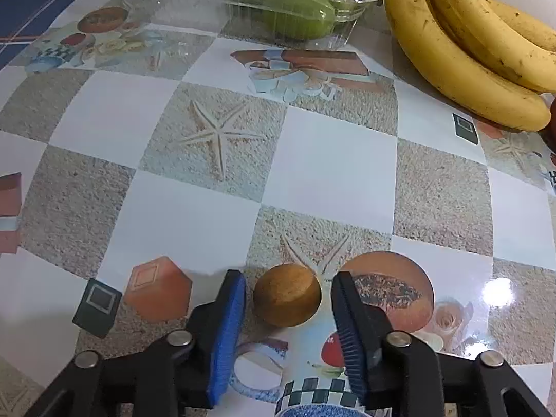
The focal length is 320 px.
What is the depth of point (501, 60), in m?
0.168
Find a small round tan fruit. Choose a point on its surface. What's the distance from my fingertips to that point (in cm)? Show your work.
Where the fingertips would meet: at (284, 277), depth: about 13.1 cm
Small round tan fruit: at (286, 294), depth: about 11.3 cm
Forward = object depth - fingertip depth = 11.3 - 13.1 = -1.8 cm
Right of the fingertips: about 0.1 cm
Down from the fingertips: about 0.2 cm
Distance = sqrt(forward^2 + right^2 + down^2) = sqrt((-1.8)^2 + 0.1^2 + 0.2^2) = 1.8 cm
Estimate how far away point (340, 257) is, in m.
0.143
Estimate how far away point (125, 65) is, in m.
0.180
